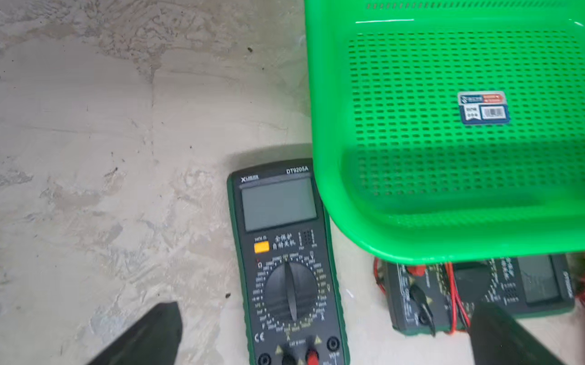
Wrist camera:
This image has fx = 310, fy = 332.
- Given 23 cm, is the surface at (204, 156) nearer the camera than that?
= No
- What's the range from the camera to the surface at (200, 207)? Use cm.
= 30.1
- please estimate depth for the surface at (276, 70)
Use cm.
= 31.5
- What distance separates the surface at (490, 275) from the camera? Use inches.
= 10.1
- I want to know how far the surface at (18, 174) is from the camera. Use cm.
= 30.2
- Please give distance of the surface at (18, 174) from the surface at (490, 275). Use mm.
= 423
